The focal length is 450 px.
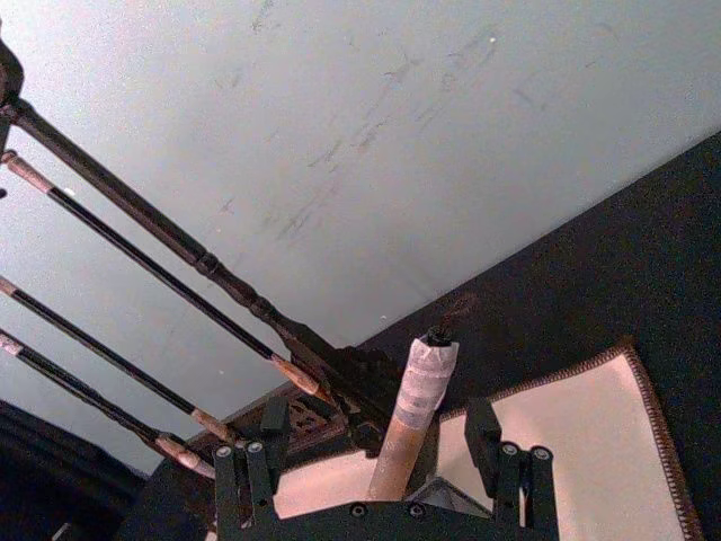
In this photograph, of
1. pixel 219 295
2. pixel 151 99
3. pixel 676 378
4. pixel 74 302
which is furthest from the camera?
pixel 74 302

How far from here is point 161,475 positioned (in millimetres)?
837

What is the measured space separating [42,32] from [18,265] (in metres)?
0.358

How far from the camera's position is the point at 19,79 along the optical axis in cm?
21.6

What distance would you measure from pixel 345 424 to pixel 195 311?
1.203ft

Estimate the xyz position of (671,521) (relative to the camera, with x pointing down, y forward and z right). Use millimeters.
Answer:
(103, 181, 129)

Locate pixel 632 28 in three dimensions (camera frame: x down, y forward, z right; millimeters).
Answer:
(-157, 284, 177)

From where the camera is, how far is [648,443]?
8.16 inches

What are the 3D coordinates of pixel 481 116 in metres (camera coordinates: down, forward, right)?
(-0.119, 0.341, 0.095)

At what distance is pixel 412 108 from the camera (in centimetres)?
34.9

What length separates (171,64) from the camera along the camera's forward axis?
1.215 ft

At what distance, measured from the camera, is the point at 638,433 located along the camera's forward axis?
0.214 metres

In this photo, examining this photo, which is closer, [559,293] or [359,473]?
[559,293]

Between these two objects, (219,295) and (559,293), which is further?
(219,295)

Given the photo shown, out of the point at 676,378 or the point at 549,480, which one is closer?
the point at 549,480

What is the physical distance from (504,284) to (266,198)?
0.238 m

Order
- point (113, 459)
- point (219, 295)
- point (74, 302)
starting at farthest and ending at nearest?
point (113, 459) > point (74, 302) > point (219, 295)

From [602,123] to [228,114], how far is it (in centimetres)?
30.2

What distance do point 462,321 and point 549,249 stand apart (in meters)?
0.096

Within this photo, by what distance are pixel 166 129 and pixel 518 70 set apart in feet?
1.016

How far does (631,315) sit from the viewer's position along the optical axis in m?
0.263

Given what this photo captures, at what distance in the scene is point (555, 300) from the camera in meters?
0.320

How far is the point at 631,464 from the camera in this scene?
0.679 ft
